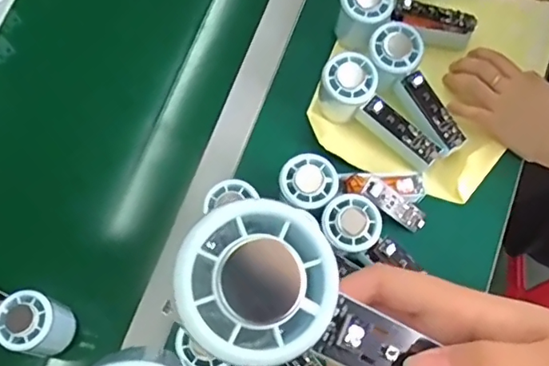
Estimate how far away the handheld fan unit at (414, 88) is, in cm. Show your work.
Endpoints: (388, 22), (448, 155)
True size ~ 15.9 cm
Size in the image = sqrt((448 - 388)**2 + (155 - 22)**2) = 146 px
Focal length ~ 540 px
Distance from the camera = focal length * true size / size in the image = 540 * 15.9 / 146 = 58.8 cm
